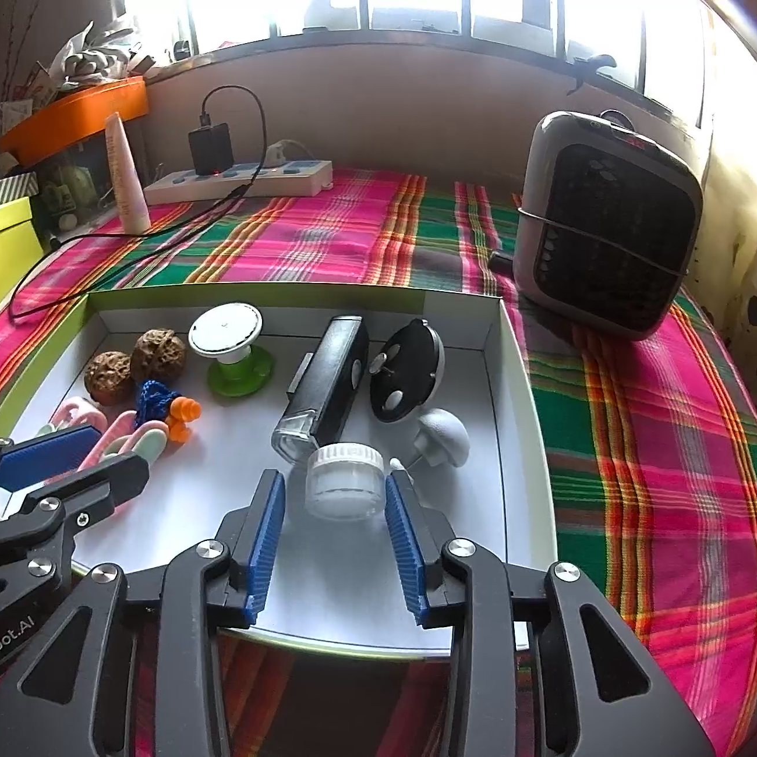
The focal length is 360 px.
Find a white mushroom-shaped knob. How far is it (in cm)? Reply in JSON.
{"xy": [442, 437], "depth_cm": 12.1}
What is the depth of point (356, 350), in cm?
15.0
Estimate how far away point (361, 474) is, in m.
0.11
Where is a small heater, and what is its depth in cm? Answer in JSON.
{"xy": [608, 227], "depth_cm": 13.8}
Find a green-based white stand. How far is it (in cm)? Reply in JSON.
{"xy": [232, 349], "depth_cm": 14.3}
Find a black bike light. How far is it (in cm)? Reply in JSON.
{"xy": [327, 386], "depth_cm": 13.2}
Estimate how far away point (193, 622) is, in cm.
5.6
